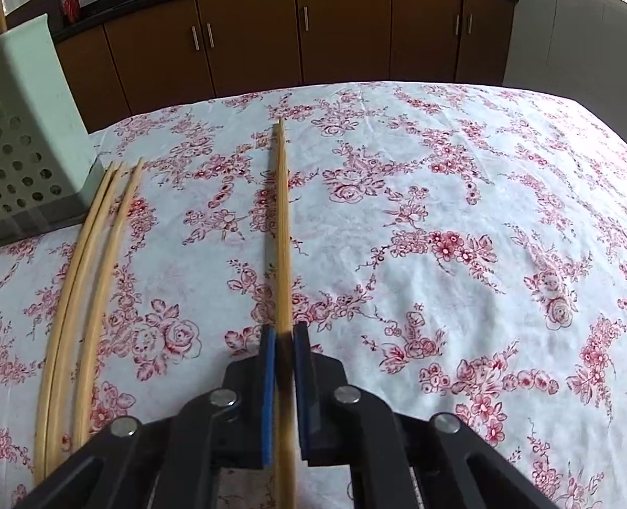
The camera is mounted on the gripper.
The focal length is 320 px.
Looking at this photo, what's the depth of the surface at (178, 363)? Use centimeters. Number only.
12.1
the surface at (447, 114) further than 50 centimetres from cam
no
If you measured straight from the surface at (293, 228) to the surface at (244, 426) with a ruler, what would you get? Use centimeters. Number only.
11.5
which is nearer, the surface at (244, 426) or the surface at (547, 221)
surface at (244, 426)
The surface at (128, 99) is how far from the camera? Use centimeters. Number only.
106.1
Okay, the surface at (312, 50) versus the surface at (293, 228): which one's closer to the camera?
surface at (293, 228)
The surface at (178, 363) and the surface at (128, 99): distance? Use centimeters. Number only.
136.0
